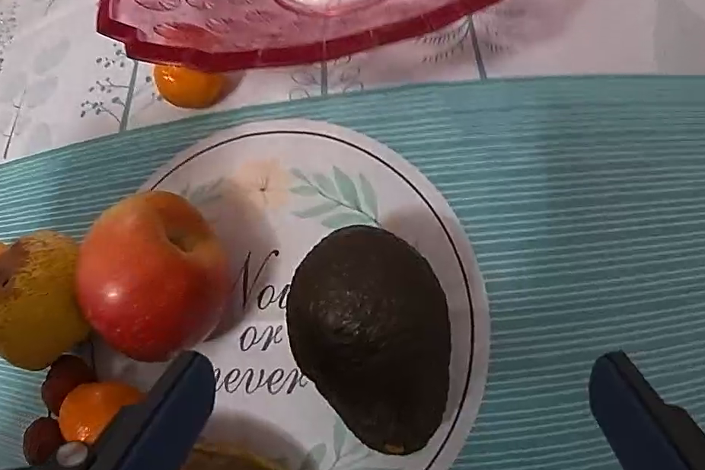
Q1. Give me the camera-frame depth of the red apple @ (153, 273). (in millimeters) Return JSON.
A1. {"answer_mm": 151}

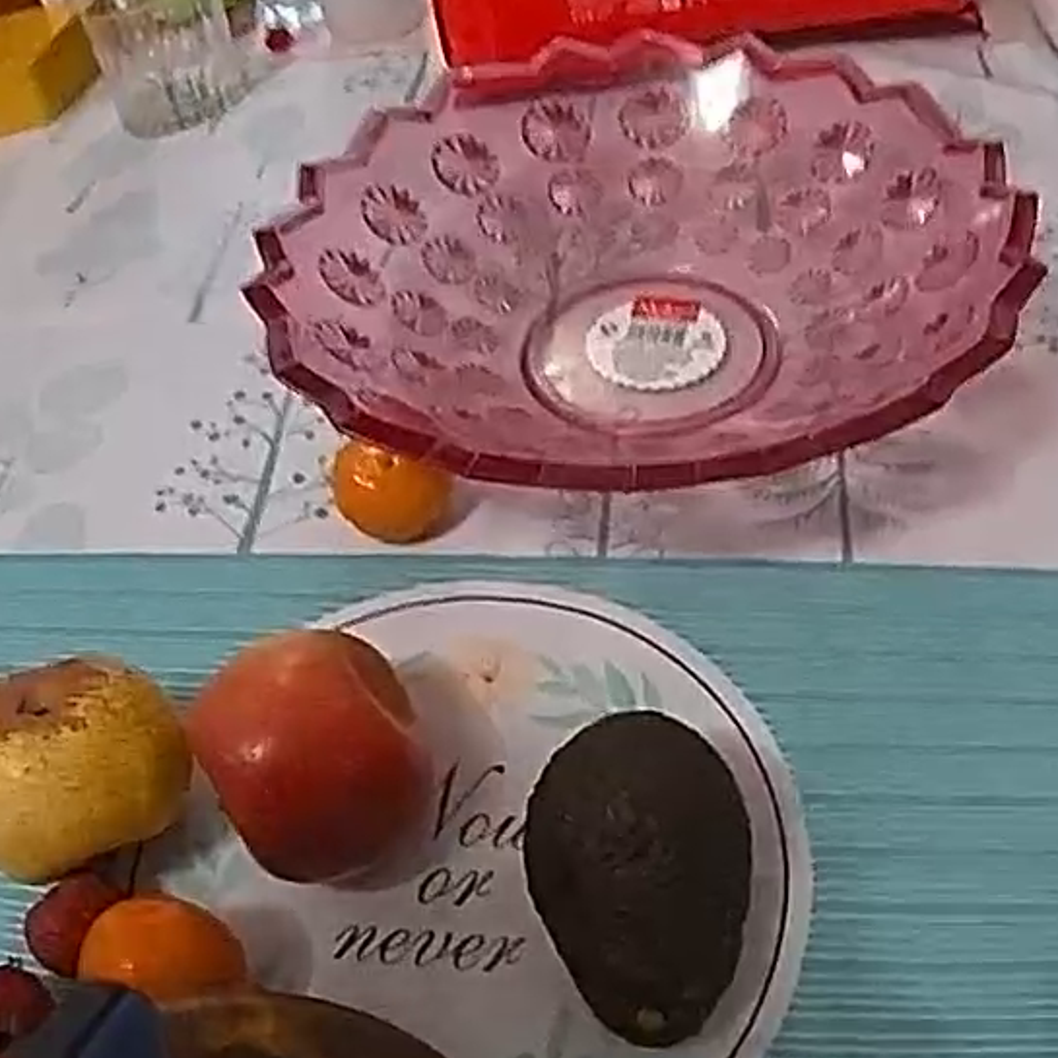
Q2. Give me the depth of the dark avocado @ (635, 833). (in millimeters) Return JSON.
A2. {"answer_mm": 277}

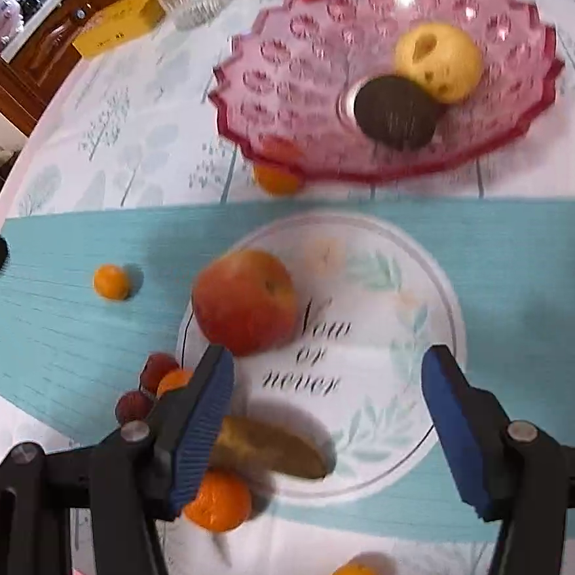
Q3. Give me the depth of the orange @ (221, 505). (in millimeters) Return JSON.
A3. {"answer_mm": 195}

